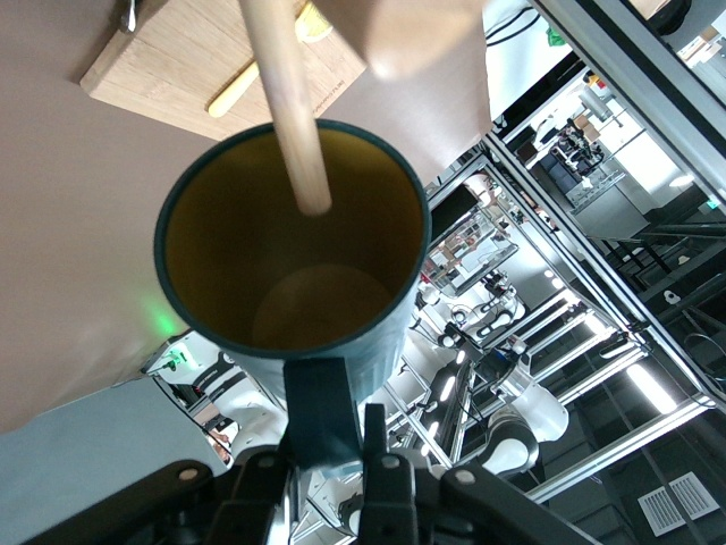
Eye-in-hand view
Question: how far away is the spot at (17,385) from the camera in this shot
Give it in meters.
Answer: 0.747 meters

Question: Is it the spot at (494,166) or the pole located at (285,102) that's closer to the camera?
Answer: The pole located at (285,102)

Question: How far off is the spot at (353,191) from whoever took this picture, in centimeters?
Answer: 16.7 centimeters

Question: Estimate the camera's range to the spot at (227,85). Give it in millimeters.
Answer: 459 millimeters

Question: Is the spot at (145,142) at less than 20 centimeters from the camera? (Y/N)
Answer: N

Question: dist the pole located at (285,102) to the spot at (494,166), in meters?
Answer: 2.264 meters

